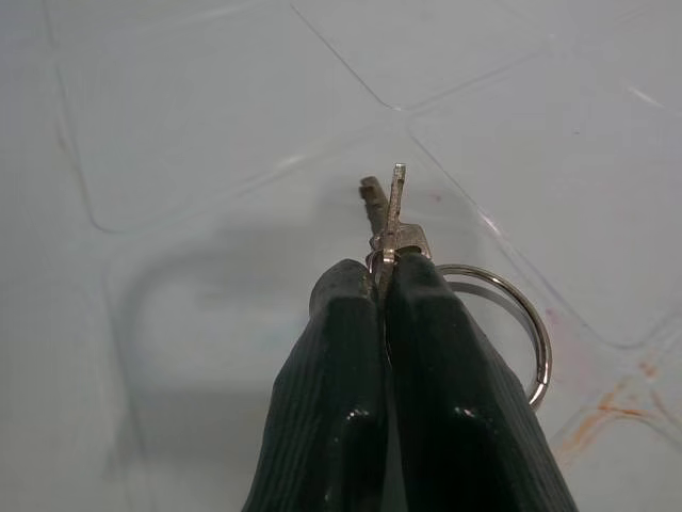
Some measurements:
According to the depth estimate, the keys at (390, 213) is 131mm from the camera.
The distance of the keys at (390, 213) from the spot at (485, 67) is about 102mm.
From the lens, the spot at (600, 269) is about 125mm away.
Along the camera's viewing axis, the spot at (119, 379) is 103mm out.
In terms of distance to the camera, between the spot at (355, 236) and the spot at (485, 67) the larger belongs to the spot at (485, 67).
